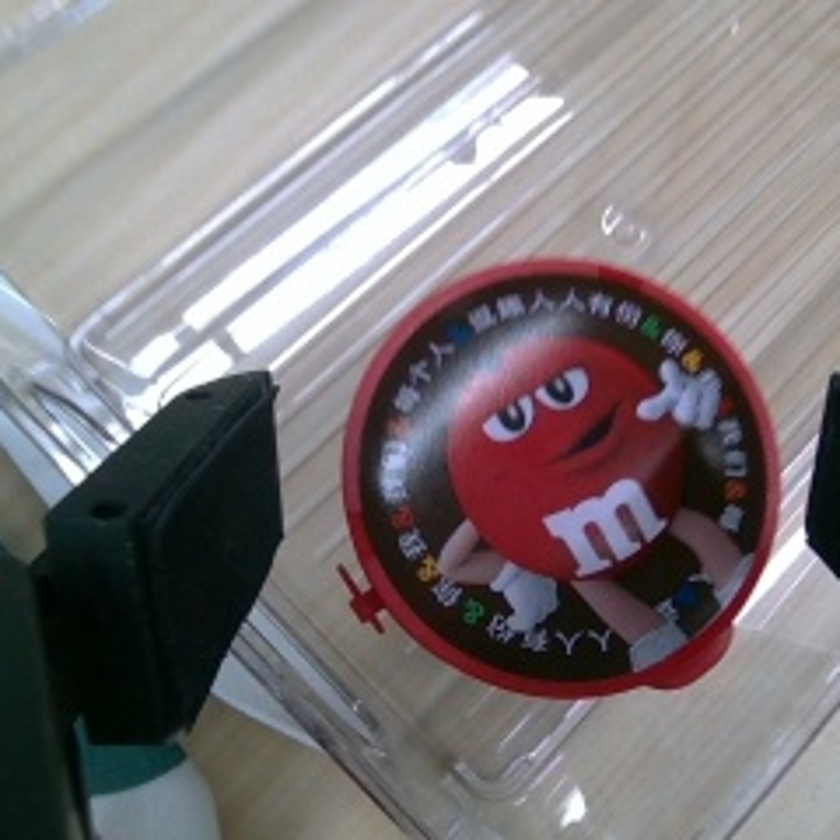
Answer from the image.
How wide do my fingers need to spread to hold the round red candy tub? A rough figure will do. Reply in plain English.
The round red candy tub: about 52 mm.
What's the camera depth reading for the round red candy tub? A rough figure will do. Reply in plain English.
Maybe 101 mm.
